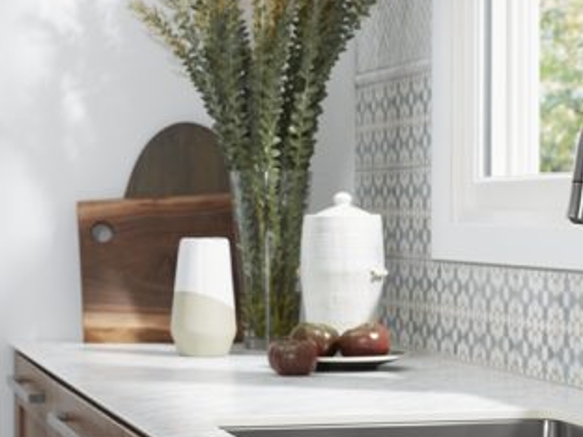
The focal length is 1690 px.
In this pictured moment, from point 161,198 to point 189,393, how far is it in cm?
93

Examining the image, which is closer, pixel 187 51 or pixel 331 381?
pixel 331 381

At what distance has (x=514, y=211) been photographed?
101 inches

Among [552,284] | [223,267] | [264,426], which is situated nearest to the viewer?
[264,426]

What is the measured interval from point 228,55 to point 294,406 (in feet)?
3.22

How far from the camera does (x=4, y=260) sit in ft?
10.0

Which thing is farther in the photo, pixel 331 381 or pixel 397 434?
pixel 331 381

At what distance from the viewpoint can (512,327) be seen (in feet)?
8.03

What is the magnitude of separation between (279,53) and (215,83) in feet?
0.40

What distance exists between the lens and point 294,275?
9.54 feet

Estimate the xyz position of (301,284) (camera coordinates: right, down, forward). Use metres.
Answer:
(0.02, 0.11, 2.81)

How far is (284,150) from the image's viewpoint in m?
2.91

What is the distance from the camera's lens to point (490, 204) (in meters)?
2.64

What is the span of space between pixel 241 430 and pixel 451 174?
950mm

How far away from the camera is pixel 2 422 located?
306 centimetres

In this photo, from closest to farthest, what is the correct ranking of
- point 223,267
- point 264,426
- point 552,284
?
point 264,426 < point 552,284 < point 223,267

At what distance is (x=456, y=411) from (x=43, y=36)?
4.60 feet

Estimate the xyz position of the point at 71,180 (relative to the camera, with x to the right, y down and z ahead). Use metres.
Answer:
(-0.40, -0.07, 3.08)

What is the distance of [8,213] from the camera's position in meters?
3.06

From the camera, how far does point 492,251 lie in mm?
2510

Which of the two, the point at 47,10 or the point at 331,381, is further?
the point at 47,10

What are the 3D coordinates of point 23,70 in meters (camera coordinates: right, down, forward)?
(-0.49, -0.27, 3.07)

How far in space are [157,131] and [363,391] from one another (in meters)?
1.05
